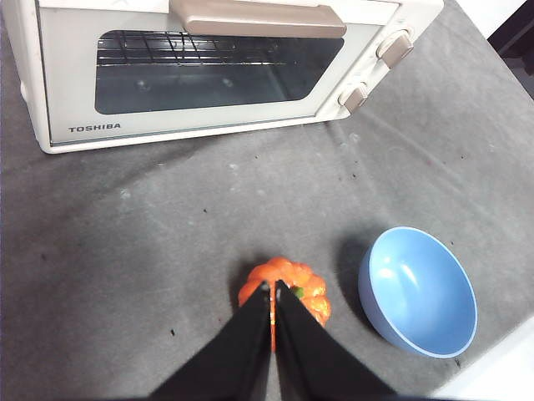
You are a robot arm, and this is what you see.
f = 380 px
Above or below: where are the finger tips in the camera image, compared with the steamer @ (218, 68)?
Below
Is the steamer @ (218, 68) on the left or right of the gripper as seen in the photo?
left
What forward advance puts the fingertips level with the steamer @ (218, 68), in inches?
15.6
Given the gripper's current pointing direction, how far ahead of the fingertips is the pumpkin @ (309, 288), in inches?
7.7
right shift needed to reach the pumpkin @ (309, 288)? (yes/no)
Yes
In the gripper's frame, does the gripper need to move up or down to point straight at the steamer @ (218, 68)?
up
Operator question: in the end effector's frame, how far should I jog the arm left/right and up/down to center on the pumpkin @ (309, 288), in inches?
1.3 to the right, then 5.0 down
